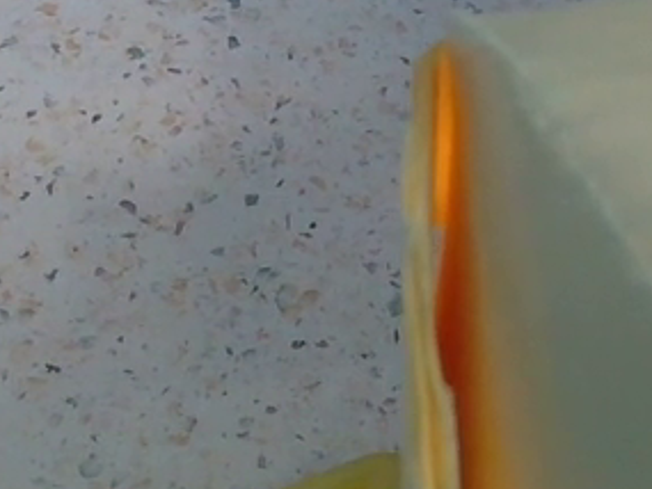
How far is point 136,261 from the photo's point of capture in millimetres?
190

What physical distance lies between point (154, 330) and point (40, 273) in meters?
0.026

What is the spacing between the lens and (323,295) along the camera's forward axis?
7.48 inches

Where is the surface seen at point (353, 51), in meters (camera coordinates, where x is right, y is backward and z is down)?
(0.007, -0.211, -0.046)

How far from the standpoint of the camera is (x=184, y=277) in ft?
0.621

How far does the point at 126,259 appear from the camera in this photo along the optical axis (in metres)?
0.190

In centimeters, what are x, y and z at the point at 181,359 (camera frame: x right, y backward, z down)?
(-2.8, -18.3, 2.3)

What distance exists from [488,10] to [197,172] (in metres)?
0.084

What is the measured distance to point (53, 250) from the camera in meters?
0.190

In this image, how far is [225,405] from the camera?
18.1 centimetres

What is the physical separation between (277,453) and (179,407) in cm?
2.1

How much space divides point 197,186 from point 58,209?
0.094 feet

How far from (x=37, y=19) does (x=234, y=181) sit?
61 millimetres

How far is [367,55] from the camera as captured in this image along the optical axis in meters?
0.211

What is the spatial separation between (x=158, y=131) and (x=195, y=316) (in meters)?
0.043

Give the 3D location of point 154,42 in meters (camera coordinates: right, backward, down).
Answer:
(-0.039, -0.209, -0.047)

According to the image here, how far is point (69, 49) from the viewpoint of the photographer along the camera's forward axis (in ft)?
0.676

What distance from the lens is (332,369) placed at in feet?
0.606
